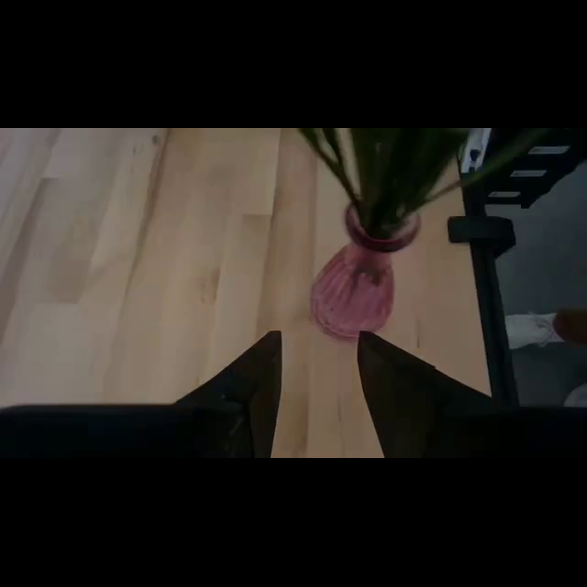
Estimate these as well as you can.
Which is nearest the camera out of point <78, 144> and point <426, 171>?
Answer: point <426, 171>
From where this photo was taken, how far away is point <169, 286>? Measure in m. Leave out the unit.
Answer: 0.288
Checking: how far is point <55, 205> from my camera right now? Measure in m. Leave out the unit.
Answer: 0.333
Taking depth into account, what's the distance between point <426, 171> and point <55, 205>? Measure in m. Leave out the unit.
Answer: 0.397
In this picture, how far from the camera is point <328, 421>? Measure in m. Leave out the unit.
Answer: 0.237
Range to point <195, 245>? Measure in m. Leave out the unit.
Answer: 0.301
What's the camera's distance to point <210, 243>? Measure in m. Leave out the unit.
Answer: 0.301
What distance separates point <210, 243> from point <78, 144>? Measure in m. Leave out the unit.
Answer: 0.233
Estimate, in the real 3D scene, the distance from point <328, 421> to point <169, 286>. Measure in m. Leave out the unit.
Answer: 0.193
